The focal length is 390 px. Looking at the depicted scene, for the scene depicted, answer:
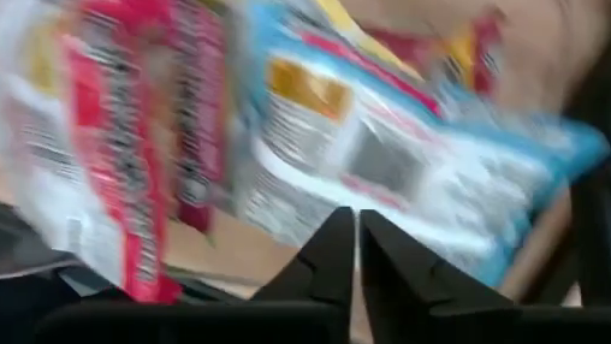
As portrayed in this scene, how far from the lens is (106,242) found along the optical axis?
0.540 ft

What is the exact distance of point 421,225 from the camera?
0.157 meters

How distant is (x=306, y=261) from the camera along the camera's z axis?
0.238 feet

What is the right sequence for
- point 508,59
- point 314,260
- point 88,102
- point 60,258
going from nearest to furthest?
1. point 314,260
2. point 88,102
3. point 508,59
4. point 60,258

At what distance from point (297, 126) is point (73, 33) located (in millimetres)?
81

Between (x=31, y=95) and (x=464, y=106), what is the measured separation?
0.156 m

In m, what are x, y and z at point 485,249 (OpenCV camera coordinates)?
(0.075, 0.032, 0.161)

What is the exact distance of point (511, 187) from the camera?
15.1 cm

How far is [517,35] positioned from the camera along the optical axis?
25.2cm

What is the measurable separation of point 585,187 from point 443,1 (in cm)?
14.2

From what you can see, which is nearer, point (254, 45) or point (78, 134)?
point (78, 134)

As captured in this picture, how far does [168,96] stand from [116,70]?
0.082ft

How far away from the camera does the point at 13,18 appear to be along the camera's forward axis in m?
0.132

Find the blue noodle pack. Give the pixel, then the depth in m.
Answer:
(393, 168), 0.153 m

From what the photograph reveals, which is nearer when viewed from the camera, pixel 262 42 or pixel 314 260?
pixel 314 260

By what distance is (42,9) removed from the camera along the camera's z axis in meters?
0.127

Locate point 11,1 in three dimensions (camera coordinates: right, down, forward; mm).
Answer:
(-101, -59, 137)

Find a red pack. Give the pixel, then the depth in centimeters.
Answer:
[117, 120], 13.2 centimeters

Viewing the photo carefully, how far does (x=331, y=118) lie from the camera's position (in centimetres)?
15.4
